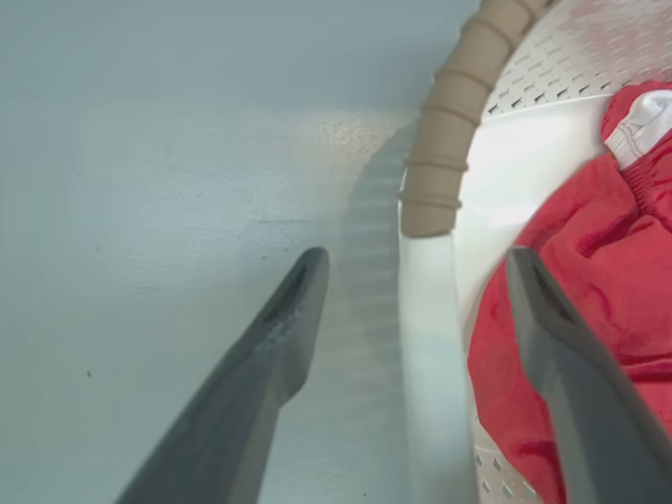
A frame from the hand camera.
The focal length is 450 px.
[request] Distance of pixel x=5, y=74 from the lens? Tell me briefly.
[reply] Around 20.8 centimetres.
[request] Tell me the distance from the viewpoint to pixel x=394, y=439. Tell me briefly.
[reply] Estimated at 24.0 centimetres.
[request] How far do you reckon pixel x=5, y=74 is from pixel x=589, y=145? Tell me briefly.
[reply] Approximately 26.9 centimetres.
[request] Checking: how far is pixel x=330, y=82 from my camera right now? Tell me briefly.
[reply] It's 22.1 centimetres away.
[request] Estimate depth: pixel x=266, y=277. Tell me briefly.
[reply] Somewhere near 22.7 centimetres.
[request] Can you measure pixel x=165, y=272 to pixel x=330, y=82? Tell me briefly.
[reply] Roughly 11.8 centimetres in a straight line.
